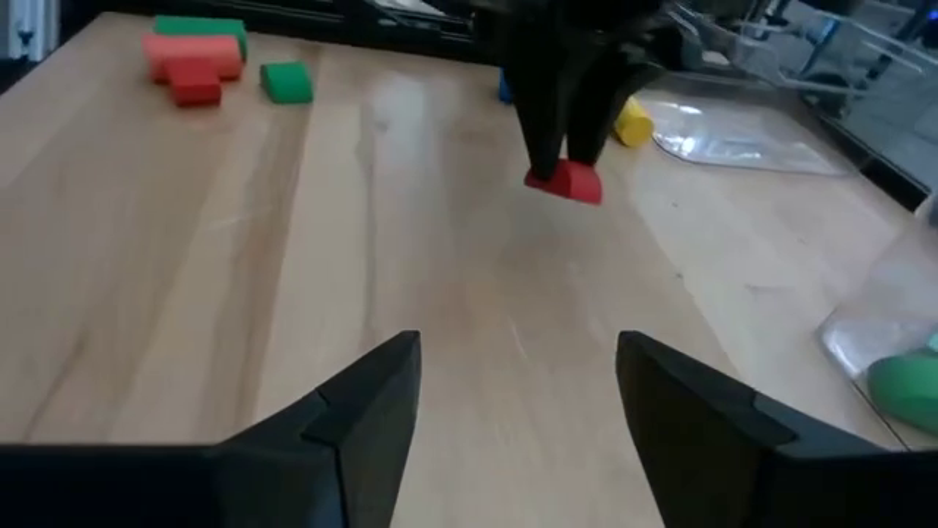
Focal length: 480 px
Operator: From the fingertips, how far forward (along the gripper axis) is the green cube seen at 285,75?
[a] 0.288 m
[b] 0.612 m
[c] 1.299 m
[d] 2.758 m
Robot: a
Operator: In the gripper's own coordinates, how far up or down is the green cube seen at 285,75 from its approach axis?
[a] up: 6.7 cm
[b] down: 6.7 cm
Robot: a
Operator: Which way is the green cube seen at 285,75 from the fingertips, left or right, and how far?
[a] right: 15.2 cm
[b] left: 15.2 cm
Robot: b
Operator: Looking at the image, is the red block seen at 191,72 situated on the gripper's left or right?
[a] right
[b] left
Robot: b
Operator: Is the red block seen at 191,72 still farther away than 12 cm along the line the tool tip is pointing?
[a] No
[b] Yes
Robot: b
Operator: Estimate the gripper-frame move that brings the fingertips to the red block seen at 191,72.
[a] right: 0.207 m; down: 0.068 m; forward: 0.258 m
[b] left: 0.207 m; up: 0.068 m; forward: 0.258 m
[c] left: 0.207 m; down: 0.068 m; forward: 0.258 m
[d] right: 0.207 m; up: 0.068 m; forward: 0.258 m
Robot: b
